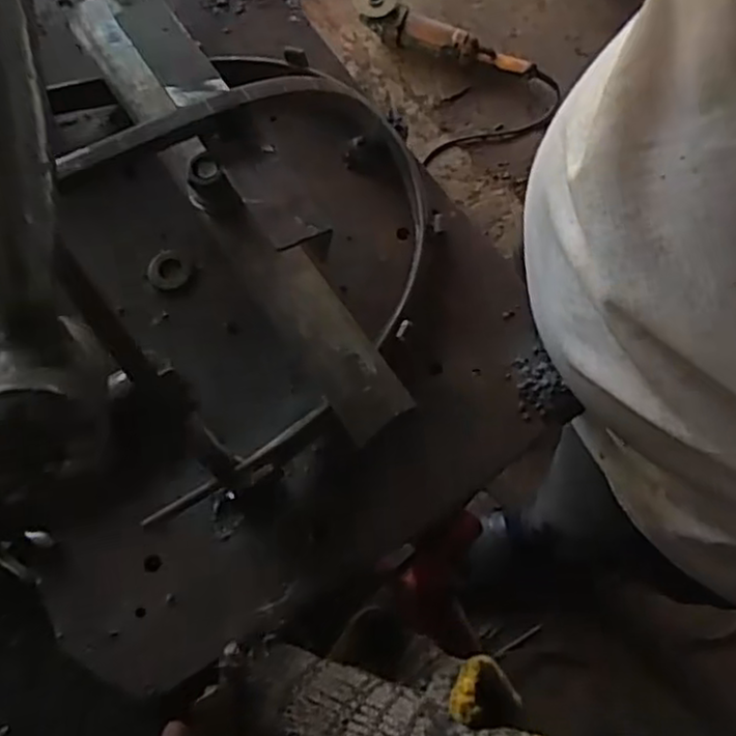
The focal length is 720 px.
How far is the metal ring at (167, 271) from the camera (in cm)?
39.2
